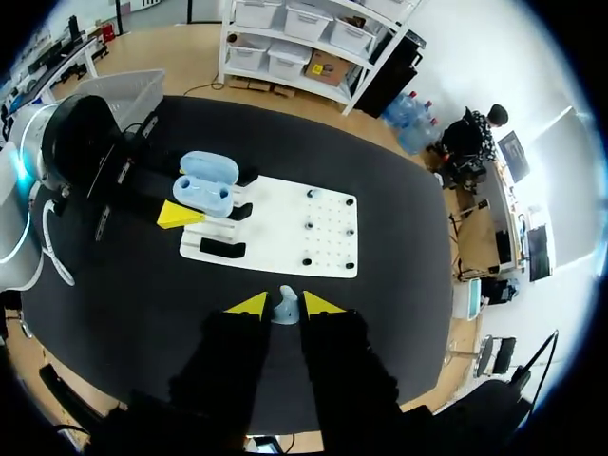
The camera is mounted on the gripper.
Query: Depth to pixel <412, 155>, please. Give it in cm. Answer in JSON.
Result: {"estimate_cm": 170}
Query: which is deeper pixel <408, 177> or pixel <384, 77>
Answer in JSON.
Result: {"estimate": "pixel <384, 77>"}
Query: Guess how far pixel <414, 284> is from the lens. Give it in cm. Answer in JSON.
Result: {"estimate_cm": 37}
